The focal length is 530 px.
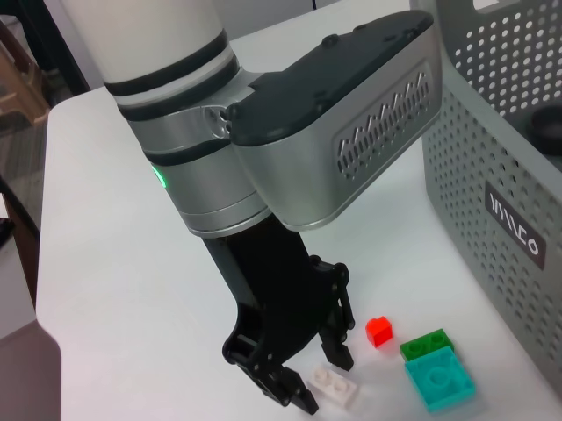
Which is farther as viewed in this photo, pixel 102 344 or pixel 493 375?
pixel 102 344

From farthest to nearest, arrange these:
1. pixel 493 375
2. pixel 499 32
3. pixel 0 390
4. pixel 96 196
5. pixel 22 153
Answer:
pixel 22 153
pixel 0 390
pixel 96 196
pixel 499 32
pixel 493 375

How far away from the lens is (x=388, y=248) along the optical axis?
0.431 m

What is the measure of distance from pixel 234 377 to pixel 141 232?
0.658 ft

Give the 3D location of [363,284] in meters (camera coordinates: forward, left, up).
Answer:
(0.411, -0.060, -0.055)

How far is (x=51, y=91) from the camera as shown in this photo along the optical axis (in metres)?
2.866

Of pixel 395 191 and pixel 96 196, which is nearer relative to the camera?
pixel 395 191

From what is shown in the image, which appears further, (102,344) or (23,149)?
(23,149)

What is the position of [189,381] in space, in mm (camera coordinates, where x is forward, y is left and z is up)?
(388, 70, -122)

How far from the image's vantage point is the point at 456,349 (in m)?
0.356

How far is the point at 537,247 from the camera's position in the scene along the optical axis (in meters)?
0.267

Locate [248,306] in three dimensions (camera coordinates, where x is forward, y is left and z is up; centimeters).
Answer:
(27.9, 2.0, -4.9)

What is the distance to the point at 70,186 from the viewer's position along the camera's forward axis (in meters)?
0.610

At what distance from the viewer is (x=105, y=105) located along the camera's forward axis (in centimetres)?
72.8

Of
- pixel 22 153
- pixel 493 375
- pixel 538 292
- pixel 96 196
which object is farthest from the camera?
pixel 22 153

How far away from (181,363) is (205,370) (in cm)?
2.2

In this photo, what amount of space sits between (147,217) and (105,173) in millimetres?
114

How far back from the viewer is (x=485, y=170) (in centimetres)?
29.8

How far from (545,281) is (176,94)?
202mm

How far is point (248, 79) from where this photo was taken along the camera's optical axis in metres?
0.223

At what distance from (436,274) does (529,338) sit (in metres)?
0.092

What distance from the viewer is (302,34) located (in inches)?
29.16

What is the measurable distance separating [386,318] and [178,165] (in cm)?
21.7
